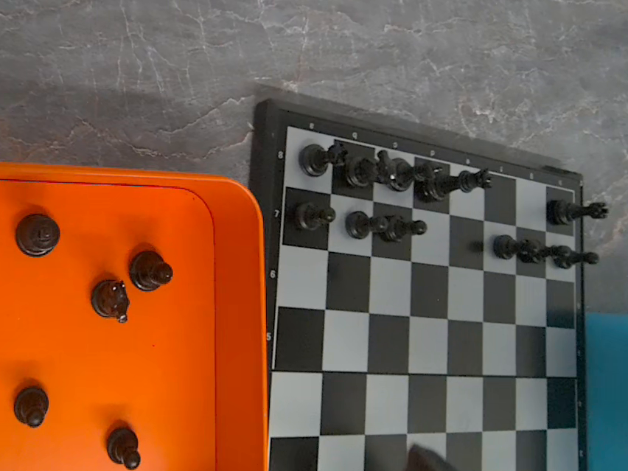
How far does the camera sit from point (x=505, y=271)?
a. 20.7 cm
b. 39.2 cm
b
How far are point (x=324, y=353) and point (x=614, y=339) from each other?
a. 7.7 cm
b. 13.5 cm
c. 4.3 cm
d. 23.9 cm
d
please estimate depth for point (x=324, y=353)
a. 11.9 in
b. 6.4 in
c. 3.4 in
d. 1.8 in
a
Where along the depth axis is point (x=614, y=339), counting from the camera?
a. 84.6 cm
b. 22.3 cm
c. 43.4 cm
c
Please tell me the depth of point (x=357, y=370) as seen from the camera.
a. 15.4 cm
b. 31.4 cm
b
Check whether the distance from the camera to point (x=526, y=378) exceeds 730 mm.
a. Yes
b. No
b
